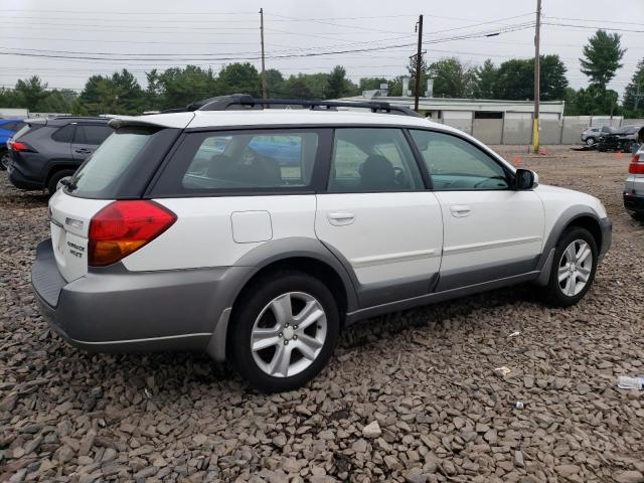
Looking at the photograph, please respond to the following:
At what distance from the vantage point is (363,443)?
9.25 ft

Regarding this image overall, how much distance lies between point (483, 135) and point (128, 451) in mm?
49983

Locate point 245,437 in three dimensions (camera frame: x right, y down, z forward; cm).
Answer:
(-40, 101, 286)

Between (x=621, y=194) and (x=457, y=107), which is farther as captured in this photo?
(x=457, y=107)

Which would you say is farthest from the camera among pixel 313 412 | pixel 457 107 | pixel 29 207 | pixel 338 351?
pixel 457 107

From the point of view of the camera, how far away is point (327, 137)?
3.44 m

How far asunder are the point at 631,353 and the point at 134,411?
130 inches

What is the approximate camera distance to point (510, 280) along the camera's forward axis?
4367mm

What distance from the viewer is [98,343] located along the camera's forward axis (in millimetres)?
2756

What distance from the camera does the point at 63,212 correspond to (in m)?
3.07

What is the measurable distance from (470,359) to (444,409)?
73cm

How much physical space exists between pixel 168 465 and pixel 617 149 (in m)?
35.3

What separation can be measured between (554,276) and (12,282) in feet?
16.4

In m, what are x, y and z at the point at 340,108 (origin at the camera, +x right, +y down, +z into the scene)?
(0.14, -0.98, 4.08)

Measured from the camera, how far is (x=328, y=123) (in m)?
3.47

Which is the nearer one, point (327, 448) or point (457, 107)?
point (327, 448)

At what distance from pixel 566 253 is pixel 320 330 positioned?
252 centimetres

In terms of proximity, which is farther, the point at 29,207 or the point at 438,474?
the point at 29,207

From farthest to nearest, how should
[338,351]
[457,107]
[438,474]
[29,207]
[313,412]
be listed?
[457,107]
[29,207]
[338,351]
[313,412]
[438,474]

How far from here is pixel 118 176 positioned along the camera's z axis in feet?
9.60

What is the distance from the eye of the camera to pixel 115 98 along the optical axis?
7662cm

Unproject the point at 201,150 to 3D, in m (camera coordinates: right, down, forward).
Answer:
(-0.65, -0.49, 3.01)

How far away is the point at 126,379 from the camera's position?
340 cm
